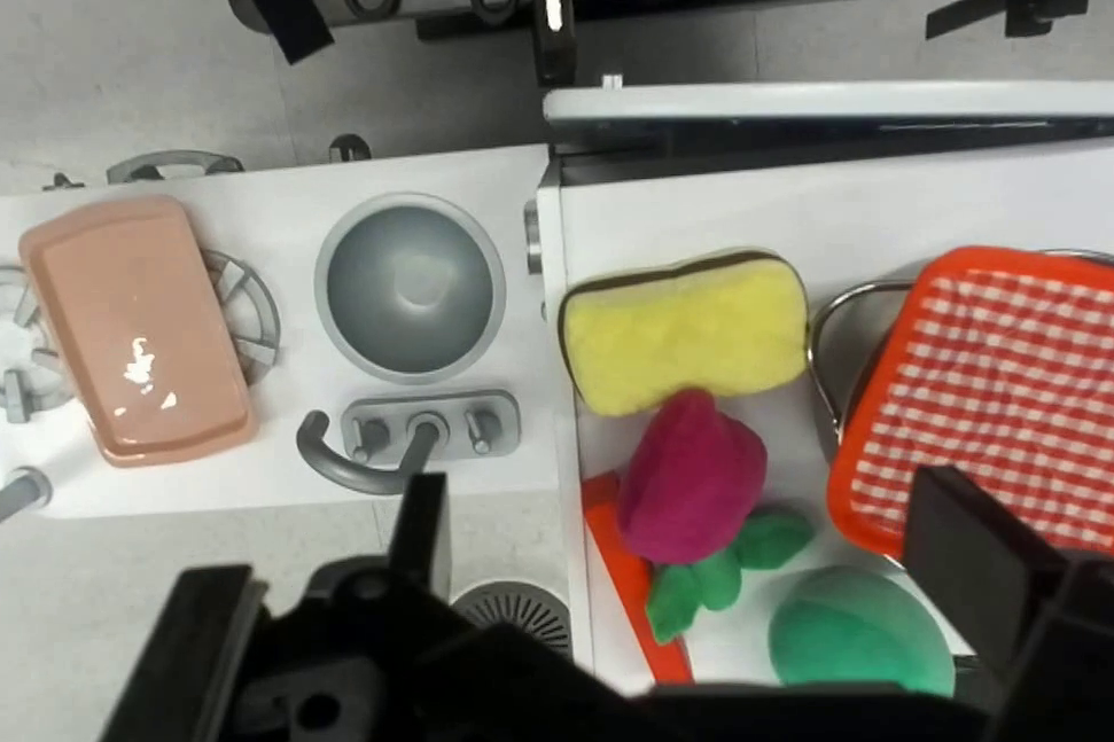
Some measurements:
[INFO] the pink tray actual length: 0.23 meters
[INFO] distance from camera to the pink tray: 0.72 meters
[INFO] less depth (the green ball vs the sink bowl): the green ball
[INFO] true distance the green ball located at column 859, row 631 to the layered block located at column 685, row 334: 0.13 meters
